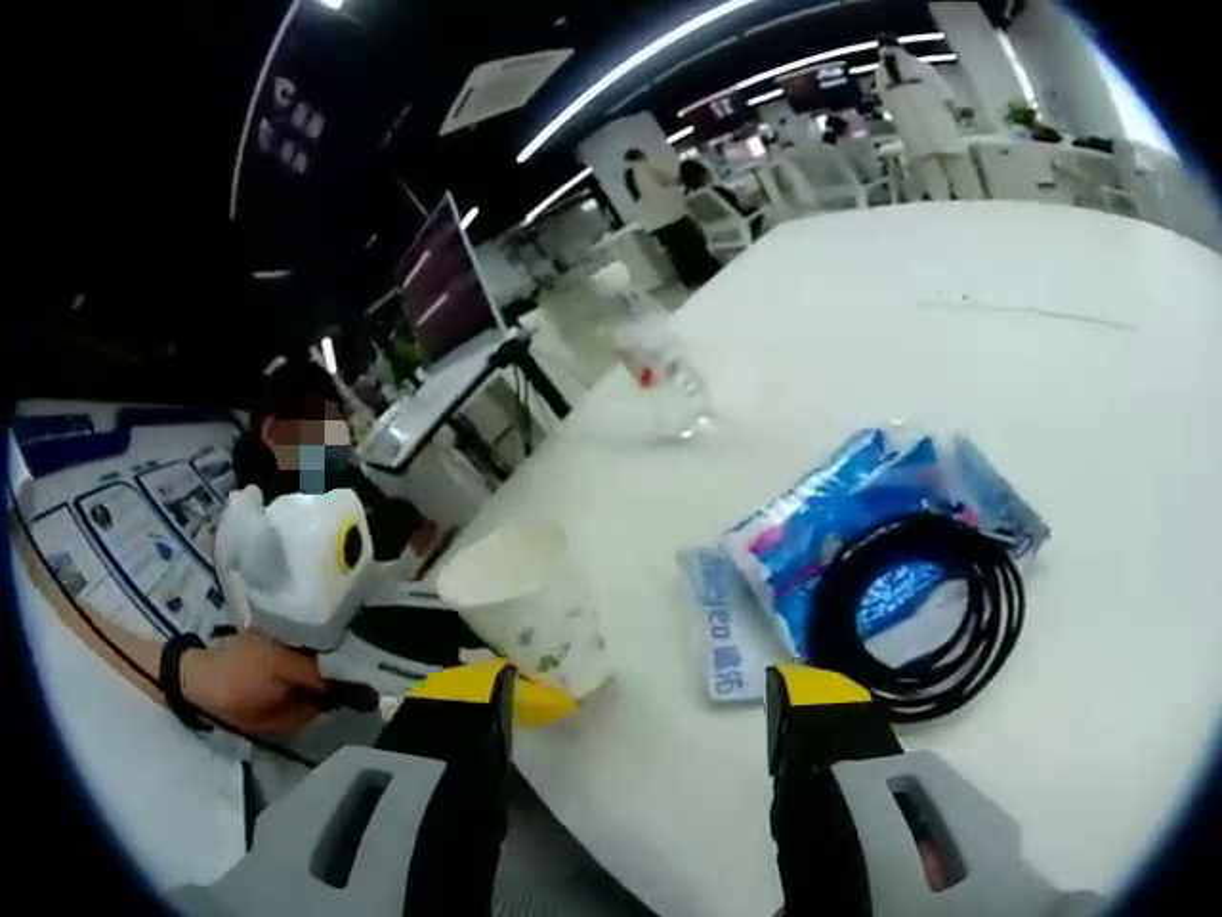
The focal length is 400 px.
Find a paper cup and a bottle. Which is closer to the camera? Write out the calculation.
Paper cup: pixel (548, 612), depth ≈ 16.5 cm
Bottle: pixel (634, 319), depth ≈ 32.7 cm
Comparison: 16.5 < 32.7
Closer: paper cup
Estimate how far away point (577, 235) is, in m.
4.360
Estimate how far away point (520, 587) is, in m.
0.205
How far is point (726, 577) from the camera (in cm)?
23.3
